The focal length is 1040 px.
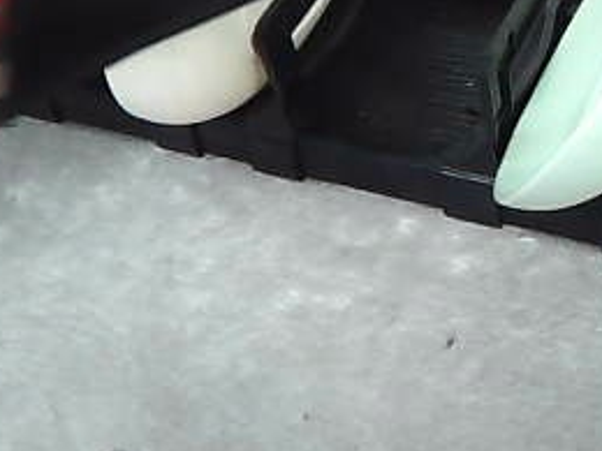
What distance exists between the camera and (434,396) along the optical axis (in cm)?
34.8

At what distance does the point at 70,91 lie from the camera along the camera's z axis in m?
0.470

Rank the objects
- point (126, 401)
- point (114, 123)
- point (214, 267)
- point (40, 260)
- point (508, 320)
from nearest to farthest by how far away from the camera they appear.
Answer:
point (508, 320) → point (126, 401) → point (214, 267) → point (40, 260) → point (114, 123)

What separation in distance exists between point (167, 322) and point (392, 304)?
8.7 centimetres

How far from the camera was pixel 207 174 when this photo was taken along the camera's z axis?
0.444 m

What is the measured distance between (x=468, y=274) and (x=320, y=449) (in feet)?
0.271

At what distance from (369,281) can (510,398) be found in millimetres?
74

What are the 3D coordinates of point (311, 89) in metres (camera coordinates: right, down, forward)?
(0.004, -0.054, 0.417)

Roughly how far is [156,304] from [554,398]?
6.24 inches

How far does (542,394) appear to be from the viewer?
0.336m

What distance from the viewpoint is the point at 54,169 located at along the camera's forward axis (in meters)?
0.474

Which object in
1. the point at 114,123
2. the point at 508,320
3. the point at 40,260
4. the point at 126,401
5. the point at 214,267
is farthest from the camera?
the point at 114,123

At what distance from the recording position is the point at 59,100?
480 millimetres

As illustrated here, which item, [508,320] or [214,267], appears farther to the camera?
[214,267]

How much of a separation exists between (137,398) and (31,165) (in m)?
0.145

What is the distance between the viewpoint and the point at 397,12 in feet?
1.495

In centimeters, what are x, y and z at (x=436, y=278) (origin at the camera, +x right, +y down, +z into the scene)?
(4.9, 1.9, 37.7)

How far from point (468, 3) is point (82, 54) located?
19.7 cm

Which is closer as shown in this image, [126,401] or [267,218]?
[126,401]

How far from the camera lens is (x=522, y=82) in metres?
0.363

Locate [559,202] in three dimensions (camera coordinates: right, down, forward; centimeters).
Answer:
(7.3, -0.7, 29.2)

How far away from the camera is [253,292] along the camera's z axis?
0.398 meters

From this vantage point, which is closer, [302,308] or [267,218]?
[302,308]
